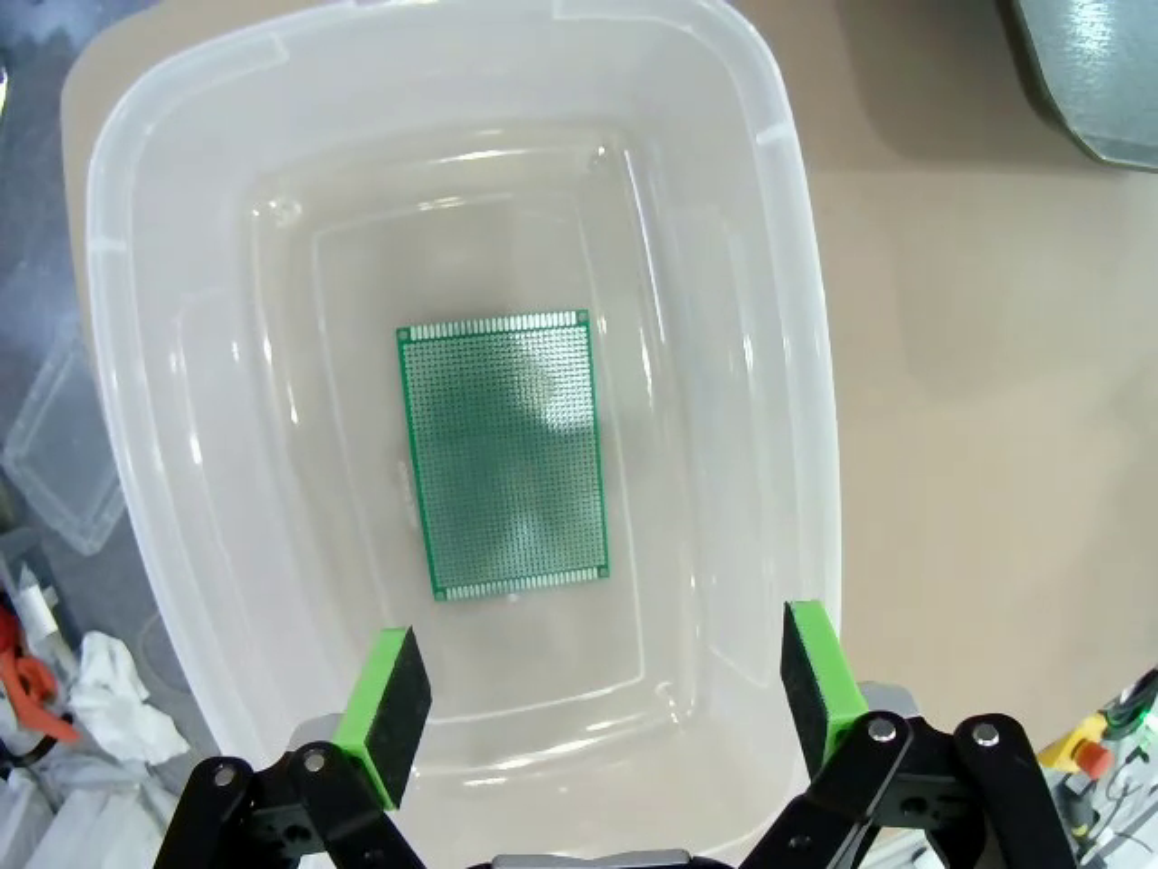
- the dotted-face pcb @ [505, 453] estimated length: 0.121 m.
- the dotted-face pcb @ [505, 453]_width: 0.083 m.
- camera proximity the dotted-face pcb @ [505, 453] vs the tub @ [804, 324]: The tub.
